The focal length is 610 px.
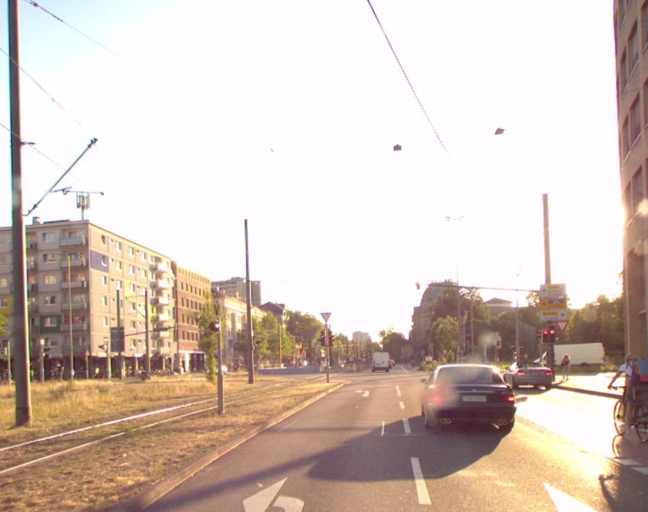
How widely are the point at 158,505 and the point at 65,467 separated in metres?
2.63

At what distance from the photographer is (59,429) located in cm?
1364

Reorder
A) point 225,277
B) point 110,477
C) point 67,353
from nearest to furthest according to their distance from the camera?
point 110,477 < point 225,277 < point 67,353

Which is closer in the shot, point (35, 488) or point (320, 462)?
point (35, 488)

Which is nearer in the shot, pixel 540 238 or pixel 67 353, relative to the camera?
pixel 540 238

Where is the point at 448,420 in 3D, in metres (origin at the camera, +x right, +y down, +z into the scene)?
(2.49, 3.31, 12.07)

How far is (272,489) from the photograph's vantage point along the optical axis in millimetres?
6730

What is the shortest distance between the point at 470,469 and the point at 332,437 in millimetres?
3809

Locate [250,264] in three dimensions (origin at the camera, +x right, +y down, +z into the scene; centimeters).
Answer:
(-518, 73, 4177)

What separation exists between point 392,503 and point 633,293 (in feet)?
106

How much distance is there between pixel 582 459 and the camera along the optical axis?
901 cm

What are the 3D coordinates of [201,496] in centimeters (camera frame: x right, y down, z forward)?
(-139, 267, 640)

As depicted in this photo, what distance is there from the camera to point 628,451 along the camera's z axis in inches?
381

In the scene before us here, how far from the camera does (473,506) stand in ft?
20.3

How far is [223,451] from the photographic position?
9.41 meters

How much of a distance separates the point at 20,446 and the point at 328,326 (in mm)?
29881

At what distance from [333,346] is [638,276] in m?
18.0

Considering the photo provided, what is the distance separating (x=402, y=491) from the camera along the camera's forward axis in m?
6.70

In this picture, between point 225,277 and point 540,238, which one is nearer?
point 225,277

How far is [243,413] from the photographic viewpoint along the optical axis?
53.5ft

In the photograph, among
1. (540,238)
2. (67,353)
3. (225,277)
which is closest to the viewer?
(225,277)

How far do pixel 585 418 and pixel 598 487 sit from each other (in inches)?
345

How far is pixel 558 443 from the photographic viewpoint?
1069 centimetres
